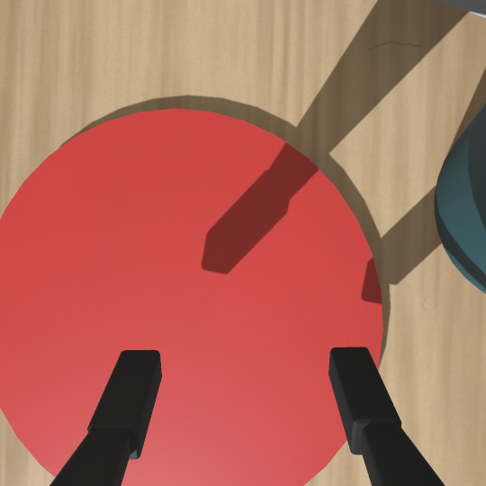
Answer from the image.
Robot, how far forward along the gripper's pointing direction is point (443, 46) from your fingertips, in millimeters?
38
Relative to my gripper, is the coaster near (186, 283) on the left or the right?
left
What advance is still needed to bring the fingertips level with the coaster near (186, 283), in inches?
0.9
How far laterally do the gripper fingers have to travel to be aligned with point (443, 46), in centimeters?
4.8 right
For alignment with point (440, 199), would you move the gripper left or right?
right
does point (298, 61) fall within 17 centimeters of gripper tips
Yep.
